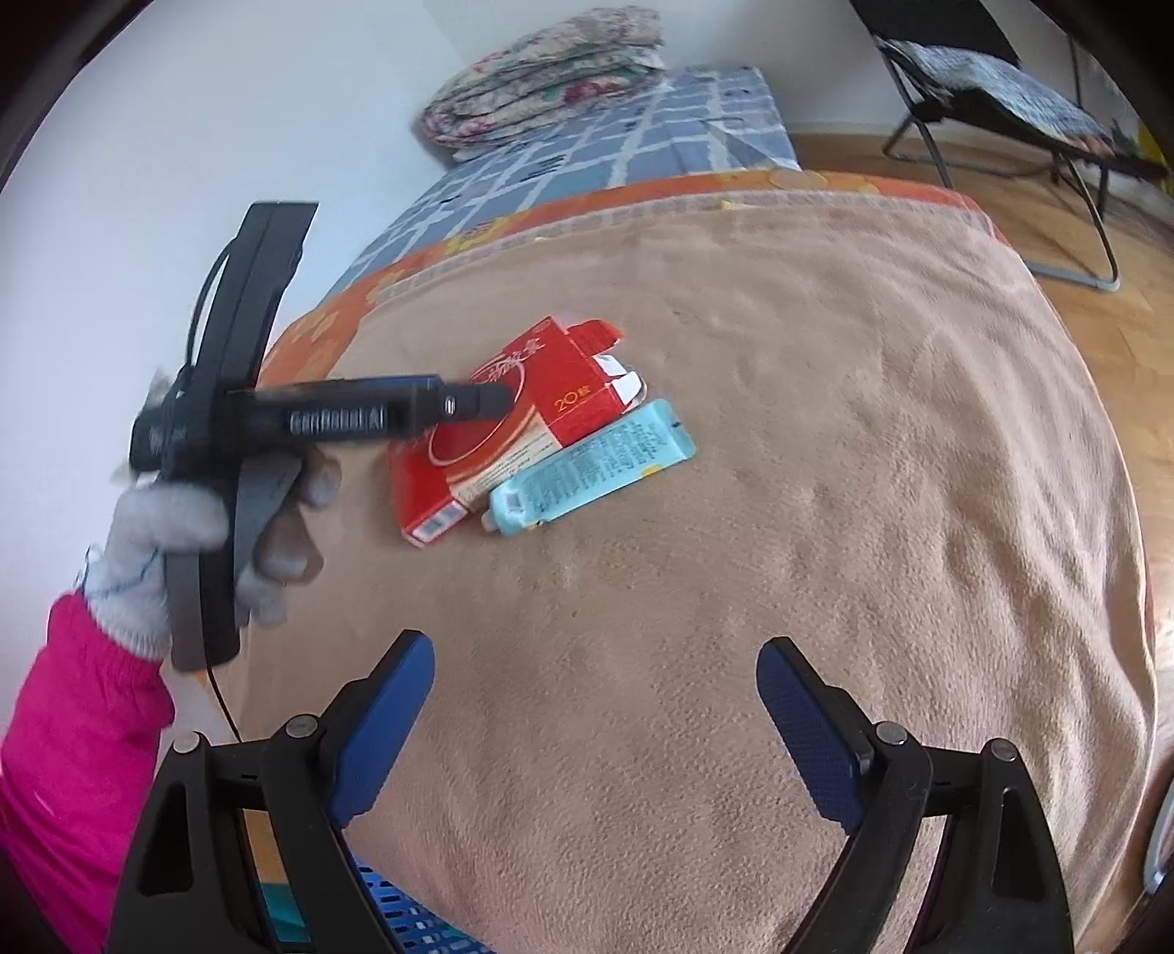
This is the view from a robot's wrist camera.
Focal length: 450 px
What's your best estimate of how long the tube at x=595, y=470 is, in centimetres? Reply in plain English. Looks like 10.7 centimetres.
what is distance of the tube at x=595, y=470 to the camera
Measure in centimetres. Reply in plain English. Close to 21.7 centimetres.
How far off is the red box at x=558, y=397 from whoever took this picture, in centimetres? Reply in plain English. Roughly 22.0 centimetres from the viewpoint.
